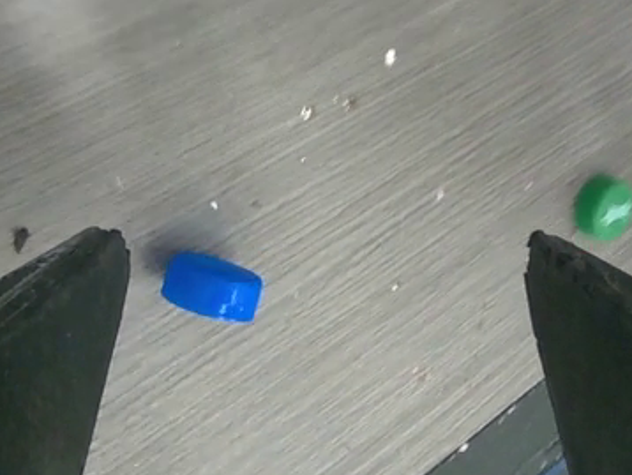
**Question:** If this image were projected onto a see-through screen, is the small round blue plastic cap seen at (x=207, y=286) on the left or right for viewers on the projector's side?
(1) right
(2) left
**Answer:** 2

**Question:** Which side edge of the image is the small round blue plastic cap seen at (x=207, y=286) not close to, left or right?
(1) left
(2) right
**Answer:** 2

